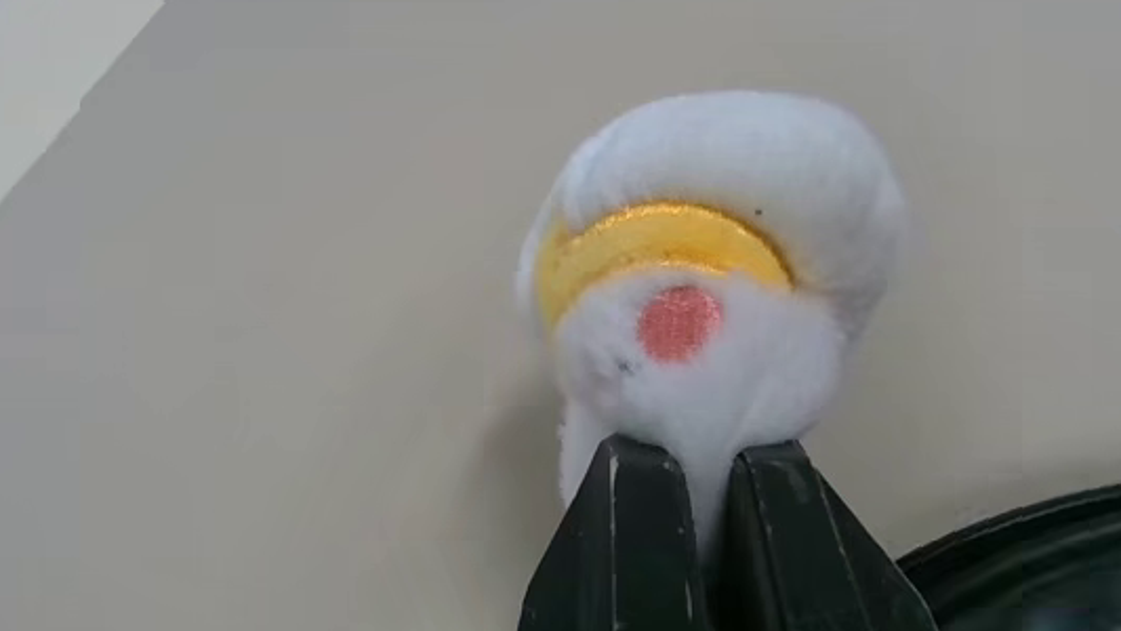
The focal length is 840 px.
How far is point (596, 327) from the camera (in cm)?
8.8
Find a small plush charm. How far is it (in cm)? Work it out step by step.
Location: (714, 240)
Edge pixels: (535, 223), (839, 372)
Apparent size = sqrt((839 - 535)**2 + (372 - 223)**2) = 339 px
Actual size ~ 4.0 cm
Distance = focal length * actual size / apparent size = 840 * 4.0 / 339 = 9.9 cm
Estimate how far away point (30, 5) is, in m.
0.34
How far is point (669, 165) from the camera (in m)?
0.09
